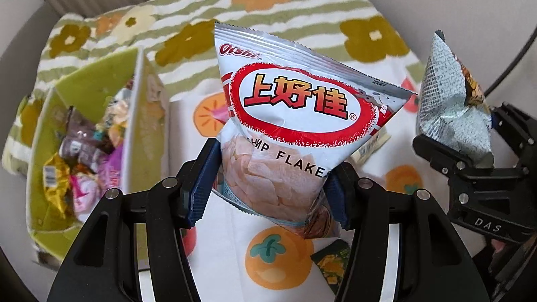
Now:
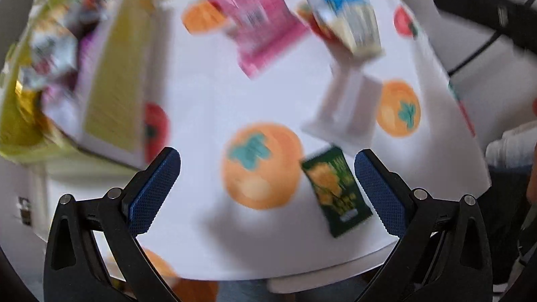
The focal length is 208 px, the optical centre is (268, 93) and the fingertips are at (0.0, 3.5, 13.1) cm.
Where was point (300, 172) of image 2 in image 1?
[312, 263]
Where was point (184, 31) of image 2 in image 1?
[196, 134]
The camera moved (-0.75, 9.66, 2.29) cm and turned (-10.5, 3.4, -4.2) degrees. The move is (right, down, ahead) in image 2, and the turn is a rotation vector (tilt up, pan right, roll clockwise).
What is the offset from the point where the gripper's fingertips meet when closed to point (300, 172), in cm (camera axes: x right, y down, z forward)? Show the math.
In image 1: (312, 263)
Lens distortion: too large to triangulate
Estimated depth ≈ 21.4 cm
Right of the camera ≈ 3.5 cm
Down from the camera ≈ 8.7 cm
From the fingertips = (right, down, depth) - fingertips = (3.5, 8.7, 21.4) - (0.0, 3.5, 13.1) = (3.5, 5.2, 8.3) cm
If I closed now, would that point be between the fingertips? no
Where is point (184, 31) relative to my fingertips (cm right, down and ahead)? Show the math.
In image 1: (196, 134)
Lens distortion: too large to triangulate
Estimated depth ≈ 30.2 cm
Right of the camera ≈ -13.5 cm
Down from the camera ≈ -9.9 cm
From the fingertips = (right, down, depth) - fingertips = (-13.5, -9.9, 30.2) - (0.0, 3.5, 13.1) = (-13.5, -13.4, 17.1) cm
If I closed now, would that point be between the fingertips? no
